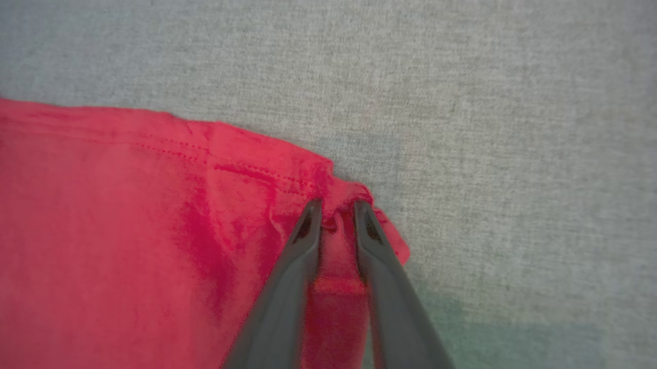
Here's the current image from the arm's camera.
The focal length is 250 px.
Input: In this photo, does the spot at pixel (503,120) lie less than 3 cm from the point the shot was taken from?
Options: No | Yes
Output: No
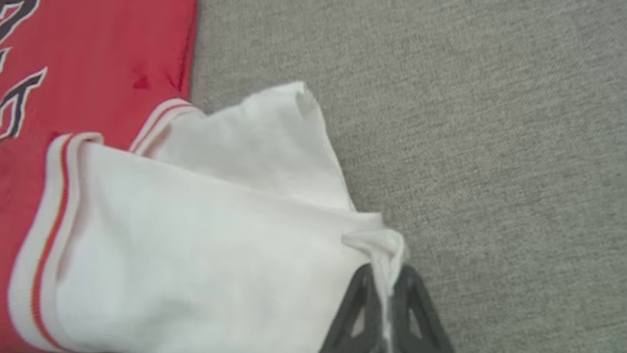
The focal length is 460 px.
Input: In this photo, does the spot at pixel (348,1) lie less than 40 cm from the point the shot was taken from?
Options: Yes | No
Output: Yes
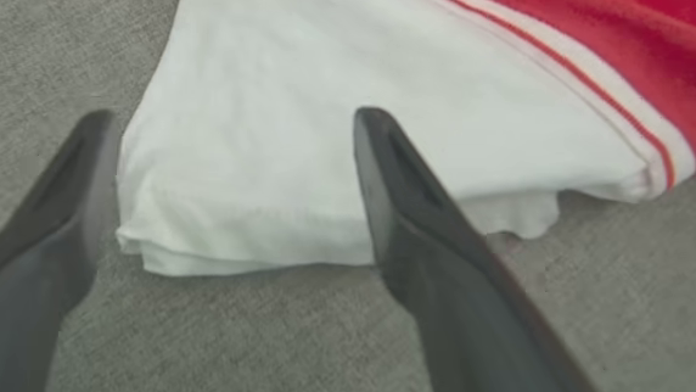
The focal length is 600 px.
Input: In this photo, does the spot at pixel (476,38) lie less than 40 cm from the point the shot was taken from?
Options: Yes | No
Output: Yes
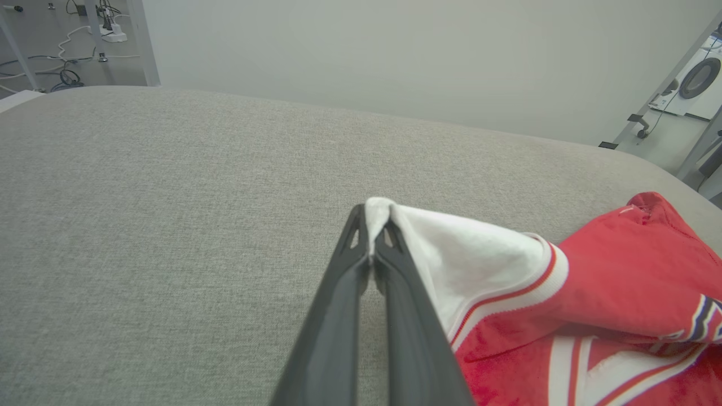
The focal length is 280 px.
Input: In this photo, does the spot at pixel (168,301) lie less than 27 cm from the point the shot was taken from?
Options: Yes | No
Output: Yes
